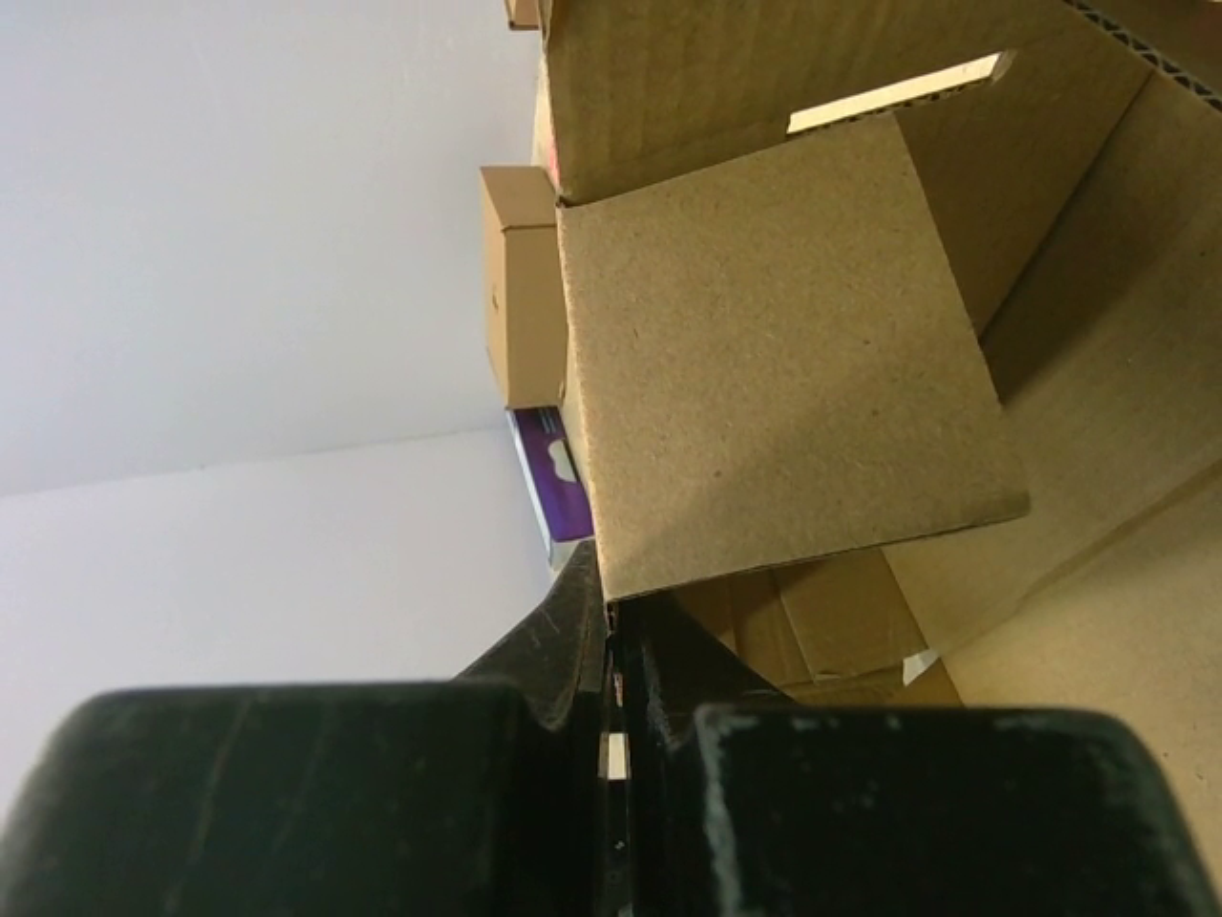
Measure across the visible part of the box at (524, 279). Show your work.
Physical span ~ 19.7 cm
Edge pixels: (521, 166), (528, 406)
Apparent span = sqrt((528 - 521)**2 + (406 - 166)**2) = 240 px
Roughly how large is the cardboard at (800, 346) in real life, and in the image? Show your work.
Physical span ~ 5.5 cm
Edge pixels: (577, 392), (964, 313)
Apparent span = sqrt((964 - 577)**2 + (392 - 313)**2) = 395 px
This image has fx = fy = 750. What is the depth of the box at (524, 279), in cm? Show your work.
Distance from the camera = focal length * physical span / apparent span = 750 * 19.7 / 240 = 61.6 cm
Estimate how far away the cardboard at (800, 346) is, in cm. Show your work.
Distance from the camera = focal length * physical span / apparent span = 750 * 5.5 / 395 = 10.4 cm
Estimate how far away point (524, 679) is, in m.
0.081
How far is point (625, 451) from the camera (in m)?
0.107
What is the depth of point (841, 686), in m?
0.243
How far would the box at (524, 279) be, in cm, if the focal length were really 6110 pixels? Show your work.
Distance from the camera = focal length * physical span / apparent span = 6110 * 19.7 / 240 = 501.5 cm
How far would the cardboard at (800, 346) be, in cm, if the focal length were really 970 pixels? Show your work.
Distance from the camera = focal length * physical span / apparent span = 970 * 5.5 / 395 = 13.5 cm
